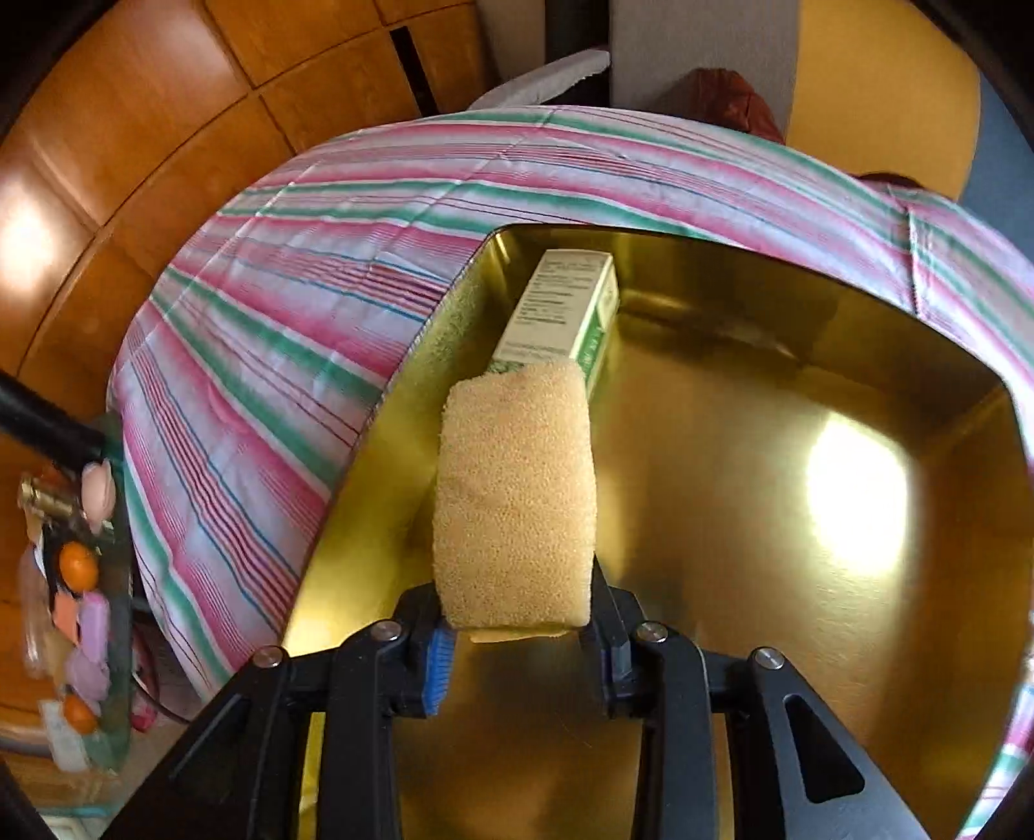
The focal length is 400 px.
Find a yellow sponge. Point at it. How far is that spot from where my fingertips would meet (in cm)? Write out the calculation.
Where the fingertips would meet: at (517, 560), depth ≈ 12.9 cm
Yellow sponge: at (515, 506), depth ≈ 9.0 cm
Forward = object depth − fingertip depth = 9.0 − 12.9 = -3.9 cm
Right of the fingertips ≈ -0.1 cm
Down from the fingertips ≈ -2.4 cm
Total distance = √(forward² + right² + down²) = √((-3.9)² + (-0.1)² + (-2.4)²) = 4.6 cm
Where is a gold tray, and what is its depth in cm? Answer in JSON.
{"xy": [813, 473], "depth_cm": 13.4}
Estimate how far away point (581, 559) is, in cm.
8.7
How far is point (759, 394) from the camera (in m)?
0.152
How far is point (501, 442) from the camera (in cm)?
9.5
